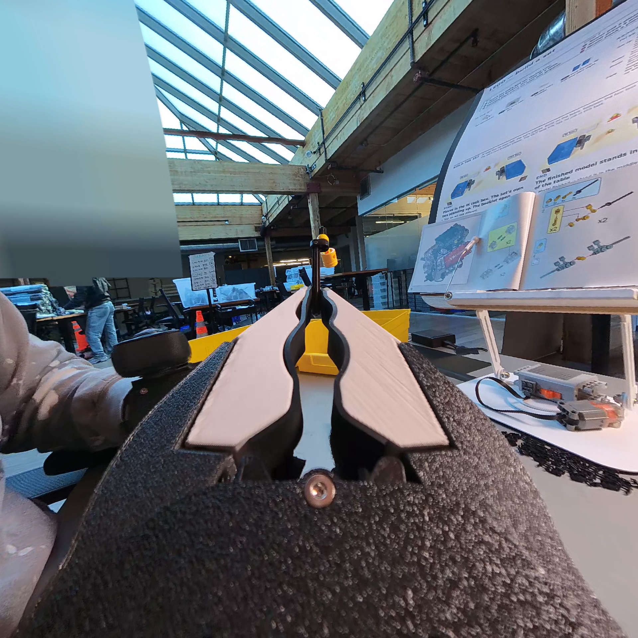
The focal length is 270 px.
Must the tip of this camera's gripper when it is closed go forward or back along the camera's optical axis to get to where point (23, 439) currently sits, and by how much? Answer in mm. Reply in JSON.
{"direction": "forward", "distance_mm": 180}

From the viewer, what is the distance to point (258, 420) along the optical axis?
0.069 metres

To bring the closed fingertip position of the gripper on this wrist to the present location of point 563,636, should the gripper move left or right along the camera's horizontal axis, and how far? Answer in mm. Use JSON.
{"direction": "right", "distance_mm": 33}

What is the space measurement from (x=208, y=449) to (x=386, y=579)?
44 millimetres

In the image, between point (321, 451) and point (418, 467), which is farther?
point (321, 451)

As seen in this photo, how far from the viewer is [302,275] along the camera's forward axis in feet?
12.495

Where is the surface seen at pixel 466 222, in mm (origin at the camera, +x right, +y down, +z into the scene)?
(228, -149, 415)

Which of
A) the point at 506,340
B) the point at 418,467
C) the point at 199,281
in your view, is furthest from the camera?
the point at 199,281

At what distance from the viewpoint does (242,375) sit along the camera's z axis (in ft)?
0.271

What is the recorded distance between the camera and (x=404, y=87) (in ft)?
11.444

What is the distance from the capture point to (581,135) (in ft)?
1.033

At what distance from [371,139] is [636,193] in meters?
5.485

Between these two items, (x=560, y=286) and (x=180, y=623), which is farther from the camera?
(x=560, y=286)

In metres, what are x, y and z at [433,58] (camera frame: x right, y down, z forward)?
(1.315, -2.994, 3.074)

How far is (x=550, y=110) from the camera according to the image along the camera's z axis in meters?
0.362

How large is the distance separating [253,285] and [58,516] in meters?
2.989

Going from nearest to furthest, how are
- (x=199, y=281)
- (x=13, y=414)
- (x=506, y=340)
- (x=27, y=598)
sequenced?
1. (x=27, y=598)
2. (x=13, y=414)
3. (x=506, y=340)
4. (x=199, y=281)

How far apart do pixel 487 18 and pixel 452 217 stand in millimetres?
4039

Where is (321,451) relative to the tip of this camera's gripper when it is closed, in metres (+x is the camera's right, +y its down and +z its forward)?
(0.003, 0.178, 0.177)

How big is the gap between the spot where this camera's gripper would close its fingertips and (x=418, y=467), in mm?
107

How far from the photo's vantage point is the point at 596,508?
0.215 metres

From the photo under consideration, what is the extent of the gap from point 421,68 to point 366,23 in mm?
1218

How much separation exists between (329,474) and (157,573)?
0.103 ft

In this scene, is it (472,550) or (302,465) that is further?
(302,465)

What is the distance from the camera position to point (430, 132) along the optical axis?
4.453 meters

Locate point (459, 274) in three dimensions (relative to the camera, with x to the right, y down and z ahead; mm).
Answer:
(211, -66, 402)

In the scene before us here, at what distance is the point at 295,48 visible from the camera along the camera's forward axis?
4.100m
